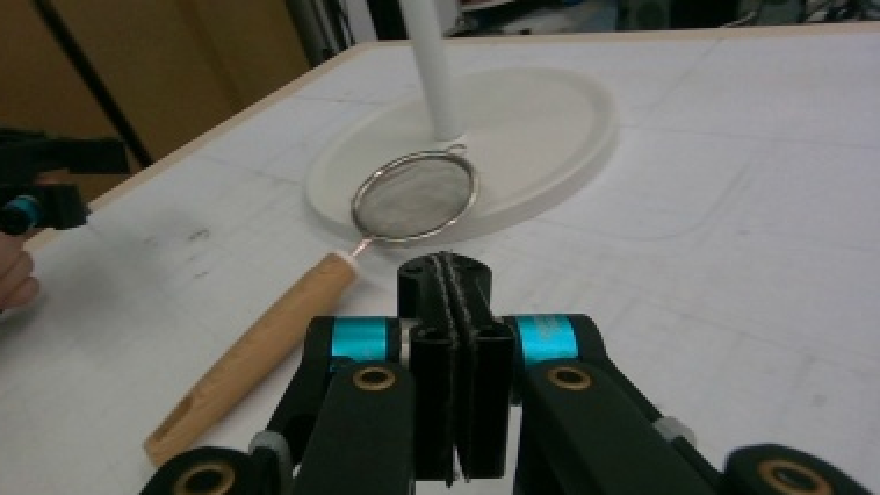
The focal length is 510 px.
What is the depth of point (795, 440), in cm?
14.7
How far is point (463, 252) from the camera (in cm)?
26.3
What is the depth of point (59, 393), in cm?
27.6
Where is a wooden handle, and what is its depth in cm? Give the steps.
Location: (265, 342)
Edges: (150, 460), (352, 258)
Size in the image = √((352 - 150)² + (460 - 258)²) = 286 px
True size ≈ 12.1 cm
Depth = focal length · true size / size in the image = 510 · 12.1 / 286 = 21.6 cm
